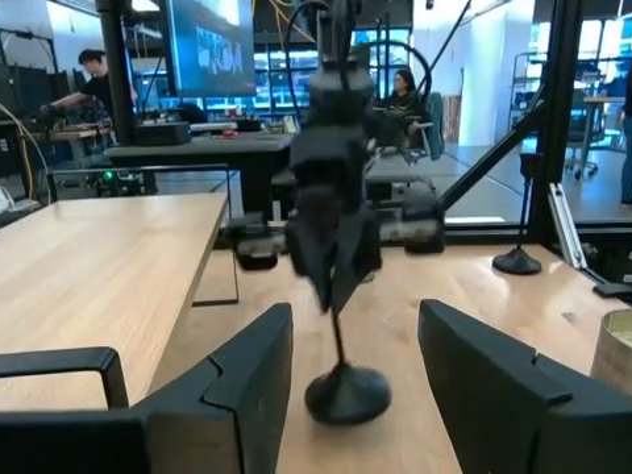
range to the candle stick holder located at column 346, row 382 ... 35.1 cm.
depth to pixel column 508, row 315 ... 50.1 cm.
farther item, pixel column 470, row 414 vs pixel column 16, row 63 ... Pixel column 16, row 63.
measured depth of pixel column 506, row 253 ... 69.8 cm.
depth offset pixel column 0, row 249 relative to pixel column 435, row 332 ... 22.3 cm.
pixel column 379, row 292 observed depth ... 56.9 cm.
